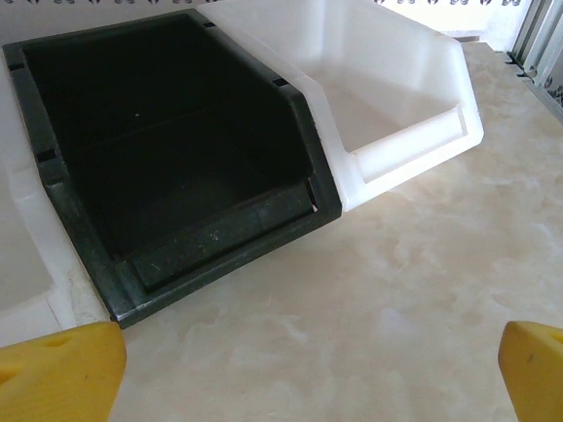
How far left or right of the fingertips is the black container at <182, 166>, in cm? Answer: 9.1cm to the left.
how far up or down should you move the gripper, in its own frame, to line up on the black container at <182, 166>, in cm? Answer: 2.5cm down.
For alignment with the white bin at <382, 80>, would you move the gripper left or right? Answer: Right.
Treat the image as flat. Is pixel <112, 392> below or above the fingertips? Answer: Below.
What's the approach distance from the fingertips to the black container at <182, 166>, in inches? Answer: Around 7.2in.
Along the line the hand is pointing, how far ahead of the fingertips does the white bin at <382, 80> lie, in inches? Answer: Around 9.7in.
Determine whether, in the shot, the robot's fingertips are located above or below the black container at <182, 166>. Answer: Below.
